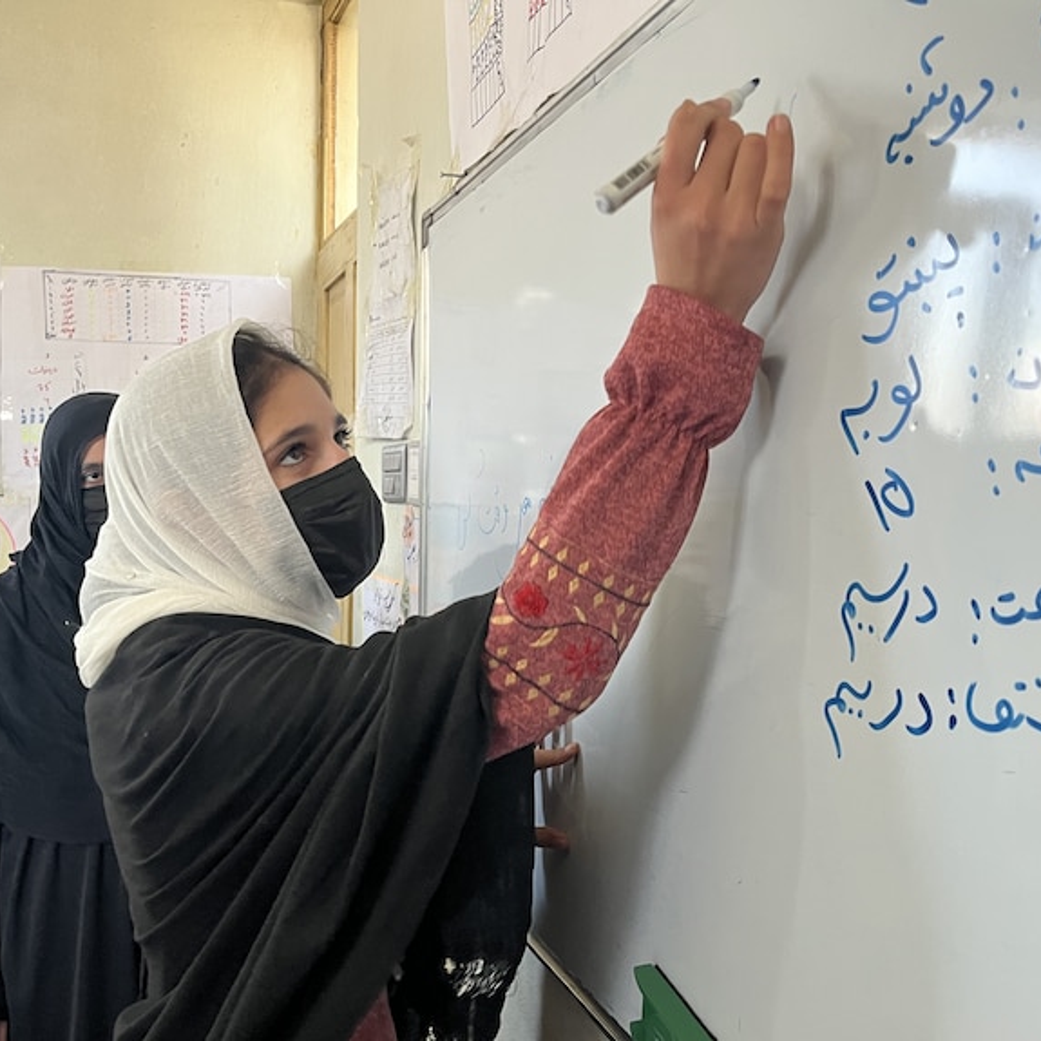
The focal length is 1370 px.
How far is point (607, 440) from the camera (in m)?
0.944
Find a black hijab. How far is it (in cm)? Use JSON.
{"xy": [24, 672], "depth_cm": 179.6}
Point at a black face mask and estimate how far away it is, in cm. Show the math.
Location: (339, 524)
Endpoints: (326, 471), (353, 589)
Span in pixels = √((353 - 326)² + (589 - 471)²) = 121 px
Real span ≈ 10.6 cm
Distance from the camera = focal length × real span / span in pixels = 1370 × 10.6 / 121 = 120.0 cm
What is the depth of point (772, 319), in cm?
95.4
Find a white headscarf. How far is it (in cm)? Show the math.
Location: (192, 511)
Endpoints: (192, 344), (192, 609)
Span in pixels = 609 - 344 = 265 px
Real span ≈ 22.9 cm
Distance from the camera = focal length × real span / span in pixels = 1370 × 22.9 / 265 = 118.4 cm
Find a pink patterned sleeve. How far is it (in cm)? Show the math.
Location: (616, 515)
Endpoints: (496, 757), (714, 312)
Span in pixels = √((714 - 496)² + (757 - 312)²) = 496 px
Real span ≈ 34.2 cm
Distance from the camera = focal length × real span / span in pixels = 1370 × 34.2 / 496 = 94.5 cm
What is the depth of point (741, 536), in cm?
98.8
